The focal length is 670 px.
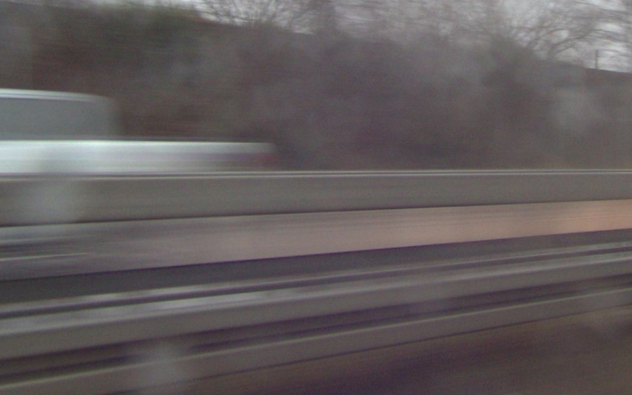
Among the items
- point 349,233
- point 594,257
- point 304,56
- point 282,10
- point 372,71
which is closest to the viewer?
point 349,233

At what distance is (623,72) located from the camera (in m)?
35.4

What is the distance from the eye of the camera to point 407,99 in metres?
24.4

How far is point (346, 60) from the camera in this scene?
27.1 m

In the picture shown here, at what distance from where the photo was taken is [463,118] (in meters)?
24.7

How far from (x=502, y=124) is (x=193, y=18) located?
1216 cm

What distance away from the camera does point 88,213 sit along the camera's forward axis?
289 cm

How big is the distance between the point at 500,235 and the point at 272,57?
17.9 m

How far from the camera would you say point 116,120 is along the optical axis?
7129 millimetres

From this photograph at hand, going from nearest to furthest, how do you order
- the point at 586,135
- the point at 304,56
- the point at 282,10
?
the point at 282,10 < the point at 304,56 < the point at 586,135

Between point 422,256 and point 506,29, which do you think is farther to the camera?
point 506,29

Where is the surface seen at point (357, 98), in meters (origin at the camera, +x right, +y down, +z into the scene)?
(1.71, -3.84, 26.80)

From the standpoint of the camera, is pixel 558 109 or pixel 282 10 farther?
pixel 558 109

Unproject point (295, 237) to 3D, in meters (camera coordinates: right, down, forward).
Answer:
(-0.10, 0.20, 3.60)

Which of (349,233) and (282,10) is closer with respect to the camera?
(349,233)

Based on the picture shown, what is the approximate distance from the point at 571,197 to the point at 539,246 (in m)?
0.39

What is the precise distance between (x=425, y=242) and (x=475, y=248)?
329mm

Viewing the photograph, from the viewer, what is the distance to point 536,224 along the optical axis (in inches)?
182

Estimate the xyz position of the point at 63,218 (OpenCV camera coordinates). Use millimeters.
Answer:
(-1031, 76, 2870)

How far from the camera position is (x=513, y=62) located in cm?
2660

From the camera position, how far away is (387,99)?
89.3ft

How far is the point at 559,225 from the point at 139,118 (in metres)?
3.99

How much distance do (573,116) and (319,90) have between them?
14.1 meters
